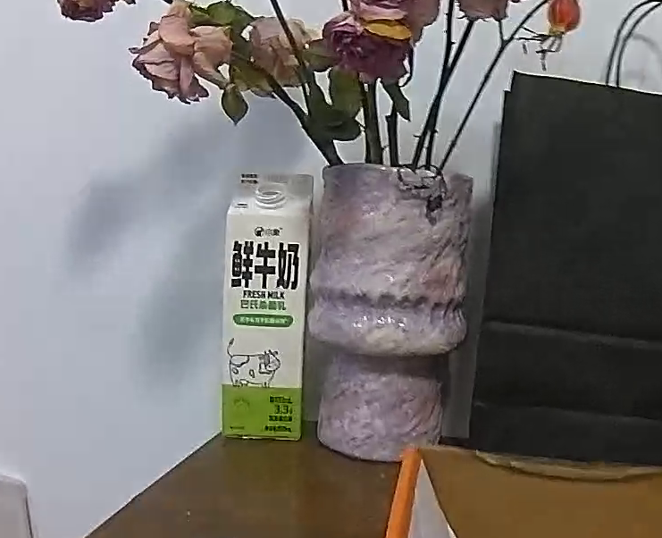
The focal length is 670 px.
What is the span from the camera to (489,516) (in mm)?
378

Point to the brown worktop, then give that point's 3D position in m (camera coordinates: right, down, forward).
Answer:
[248, 514], at (-0.061, 0.167, 0.441)

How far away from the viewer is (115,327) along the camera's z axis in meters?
0.753

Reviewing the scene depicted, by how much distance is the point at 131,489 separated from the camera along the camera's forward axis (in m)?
0.765

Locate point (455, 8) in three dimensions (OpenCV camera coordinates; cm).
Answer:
(8.3, -19.4, 45.9)

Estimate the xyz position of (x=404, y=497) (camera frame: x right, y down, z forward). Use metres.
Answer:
(0.034, 0.109, 0.305)

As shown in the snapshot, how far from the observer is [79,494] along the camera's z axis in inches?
31.18

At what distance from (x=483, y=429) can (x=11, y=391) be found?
63.0 centimetres

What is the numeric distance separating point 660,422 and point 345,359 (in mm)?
267

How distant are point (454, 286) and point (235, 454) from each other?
23.4 centimetres

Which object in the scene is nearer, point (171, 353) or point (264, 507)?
point (264, 507)

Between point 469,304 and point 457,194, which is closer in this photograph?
point 457,194

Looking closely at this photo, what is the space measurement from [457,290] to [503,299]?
46mm

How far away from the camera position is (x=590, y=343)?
49.4 centimetres

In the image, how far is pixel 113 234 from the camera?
746 mm

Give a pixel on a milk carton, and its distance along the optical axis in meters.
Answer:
[268, 308], 0.585 meters

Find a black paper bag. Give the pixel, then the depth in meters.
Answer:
(646,273), 0.482 meters

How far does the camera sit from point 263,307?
585 mm

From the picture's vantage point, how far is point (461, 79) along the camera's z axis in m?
0.613

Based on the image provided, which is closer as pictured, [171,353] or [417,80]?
[417,80]
